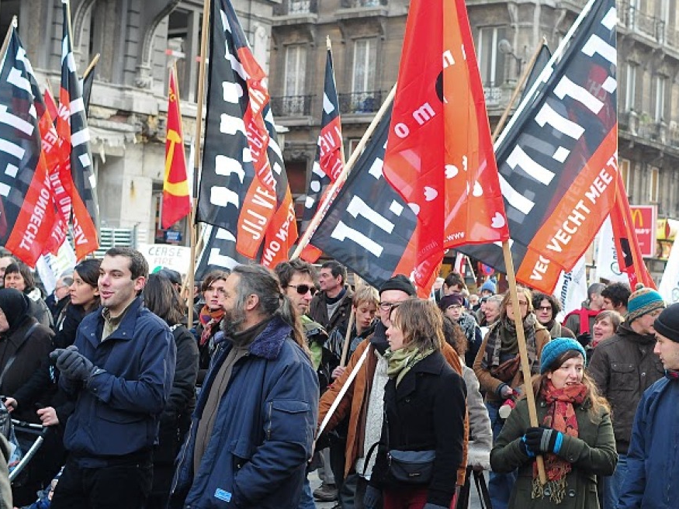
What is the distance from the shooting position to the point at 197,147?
367 inches

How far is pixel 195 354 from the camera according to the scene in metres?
7.16

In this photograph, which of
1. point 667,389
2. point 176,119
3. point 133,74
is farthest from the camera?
point 133,74

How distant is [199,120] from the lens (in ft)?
29.7

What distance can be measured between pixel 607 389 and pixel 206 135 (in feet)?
12.7

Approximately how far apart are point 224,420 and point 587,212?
3613 mm

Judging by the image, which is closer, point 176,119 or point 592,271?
point 176,119

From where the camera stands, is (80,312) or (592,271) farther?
(592,271)

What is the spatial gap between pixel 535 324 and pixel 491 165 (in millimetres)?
2432

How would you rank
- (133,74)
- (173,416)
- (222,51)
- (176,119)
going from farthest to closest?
(133,74), (176,119), (222,51), (173,416)

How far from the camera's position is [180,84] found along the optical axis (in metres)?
26.4

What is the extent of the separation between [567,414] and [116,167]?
61.3 ft

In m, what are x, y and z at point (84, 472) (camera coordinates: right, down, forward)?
(-1.21, 1.04, 6.04)

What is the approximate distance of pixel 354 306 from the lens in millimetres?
8681

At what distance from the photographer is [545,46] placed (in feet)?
41.3

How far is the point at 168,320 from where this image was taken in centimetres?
734

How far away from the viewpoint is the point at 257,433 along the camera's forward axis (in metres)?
5.19

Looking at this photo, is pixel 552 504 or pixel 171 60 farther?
pixel 171 60

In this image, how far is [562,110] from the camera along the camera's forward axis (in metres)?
8.28

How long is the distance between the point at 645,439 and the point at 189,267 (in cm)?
399

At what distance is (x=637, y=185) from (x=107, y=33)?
70.2 ft

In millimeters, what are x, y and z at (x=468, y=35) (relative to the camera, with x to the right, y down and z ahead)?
(760, -1293, 7424)

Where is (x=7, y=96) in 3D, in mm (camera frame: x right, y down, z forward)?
(-2937, -1398, 11275)
